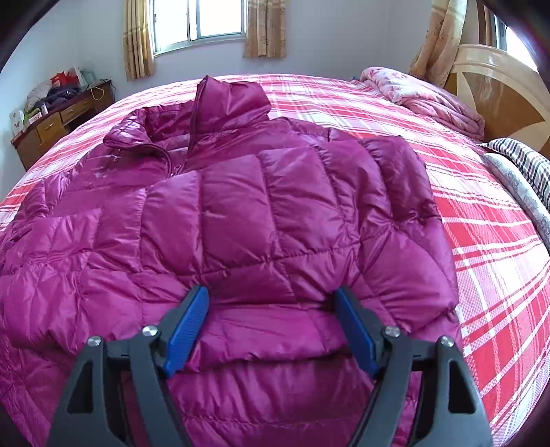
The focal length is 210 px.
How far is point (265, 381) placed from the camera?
0.077 m

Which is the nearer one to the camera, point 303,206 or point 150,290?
point 150,290

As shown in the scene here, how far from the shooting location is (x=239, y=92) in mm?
196

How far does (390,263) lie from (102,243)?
19.1 centimetres

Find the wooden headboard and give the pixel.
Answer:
(498, 89)

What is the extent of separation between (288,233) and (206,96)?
163 millimetres

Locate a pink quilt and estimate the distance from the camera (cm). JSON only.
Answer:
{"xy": [422, 99], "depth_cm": 50.8}

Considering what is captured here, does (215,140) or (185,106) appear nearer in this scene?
(215,140)

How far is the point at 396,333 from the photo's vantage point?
2.64 inches

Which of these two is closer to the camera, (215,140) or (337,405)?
(337,405)

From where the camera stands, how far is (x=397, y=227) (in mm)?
127

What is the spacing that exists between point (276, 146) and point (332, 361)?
0.169 meters

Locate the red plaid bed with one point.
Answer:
(481, 240)

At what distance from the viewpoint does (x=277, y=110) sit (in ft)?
1.165

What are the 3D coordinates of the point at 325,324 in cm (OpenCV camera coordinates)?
(2.9, 4.5, 9.6)

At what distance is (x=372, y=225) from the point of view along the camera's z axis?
0.127 m

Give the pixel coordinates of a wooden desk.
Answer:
[58, 117]

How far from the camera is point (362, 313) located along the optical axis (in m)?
0.084

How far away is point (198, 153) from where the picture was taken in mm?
193

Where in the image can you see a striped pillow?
(522, 161)

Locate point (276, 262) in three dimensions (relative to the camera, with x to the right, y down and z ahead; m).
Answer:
(0.005, 0.015, 0.109)

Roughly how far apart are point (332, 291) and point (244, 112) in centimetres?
20.5
